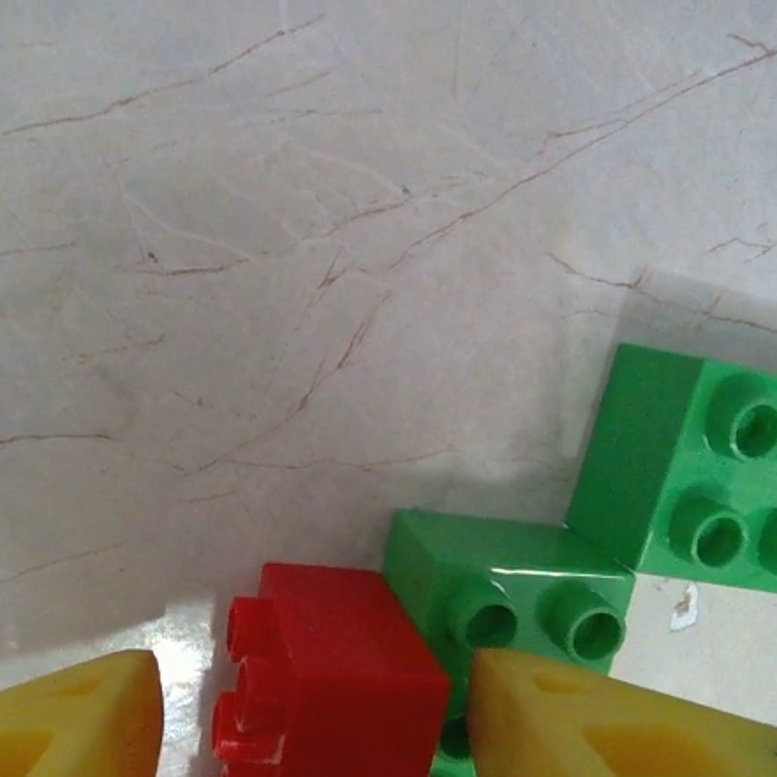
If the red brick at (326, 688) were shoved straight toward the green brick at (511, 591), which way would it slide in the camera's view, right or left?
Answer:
right
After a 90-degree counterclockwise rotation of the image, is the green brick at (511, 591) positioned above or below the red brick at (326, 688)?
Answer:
above
